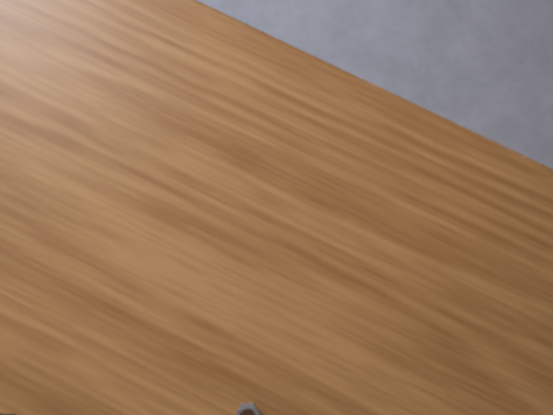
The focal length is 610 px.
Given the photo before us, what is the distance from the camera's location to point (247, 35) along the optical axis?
38.1cm

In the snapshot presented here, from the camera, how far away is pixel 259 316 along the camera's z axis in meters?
0.35

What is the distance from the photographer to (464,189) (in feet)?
1.20

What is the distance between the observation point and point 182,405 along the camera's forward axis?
1.138 feet

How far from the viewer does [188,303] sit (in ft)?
1.17

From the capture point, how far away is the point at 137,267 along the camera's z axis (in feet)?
1.18

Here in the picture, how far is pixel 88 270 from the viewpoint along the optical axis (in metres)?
0.36

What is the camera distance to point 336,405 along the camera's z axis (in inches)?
13.65
